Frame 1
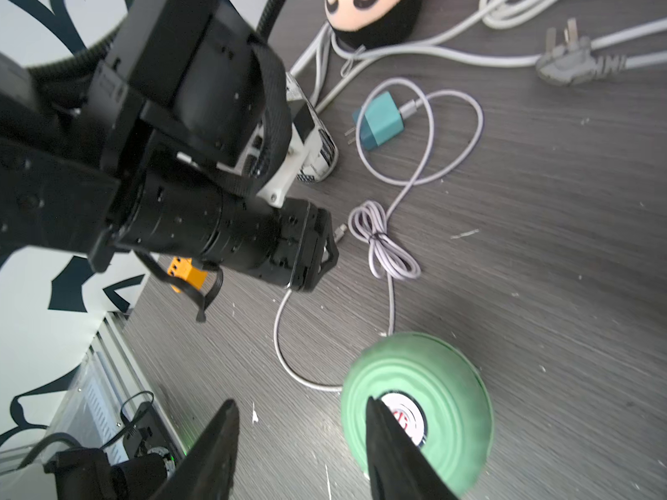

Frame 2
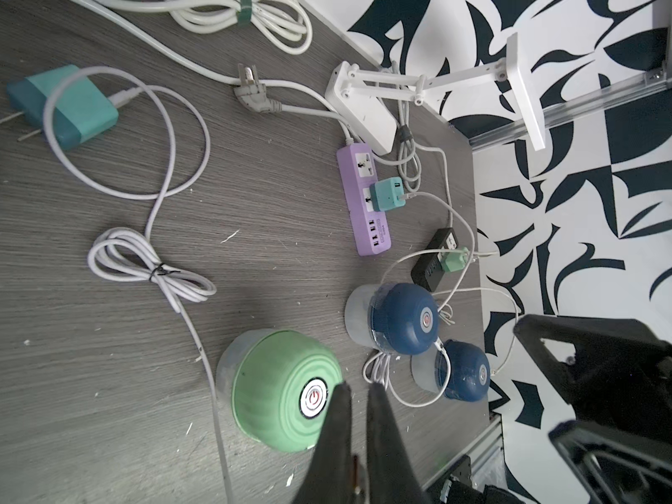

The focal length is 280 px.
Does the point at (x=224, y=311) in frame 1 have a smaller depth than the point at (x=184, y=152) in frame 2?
Nope.
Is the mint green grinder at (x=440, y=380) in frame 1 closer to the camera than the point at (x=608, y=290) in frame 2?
Yep.
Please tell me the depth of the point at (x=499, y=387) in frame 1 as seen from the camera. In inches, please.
Roughly 9.3 inches.
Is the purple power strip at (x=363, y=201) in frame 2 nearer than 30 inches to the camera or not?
Yep.
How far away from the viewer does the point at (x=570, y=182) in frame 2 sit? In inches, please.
Roughly 26.2 inches.
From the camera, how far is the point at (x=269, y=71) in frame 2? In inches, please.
Roughly 14.1 inches.
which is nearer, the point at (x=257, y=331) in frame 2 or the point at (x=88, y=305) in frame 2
The point at (x=88, y=305) in frame 2.
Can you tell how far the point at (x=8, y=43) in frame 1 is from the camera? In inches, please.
Roughly 11.5 inches.
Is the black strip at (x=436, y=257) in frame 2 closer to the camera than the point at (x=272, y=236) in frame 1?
Nope.
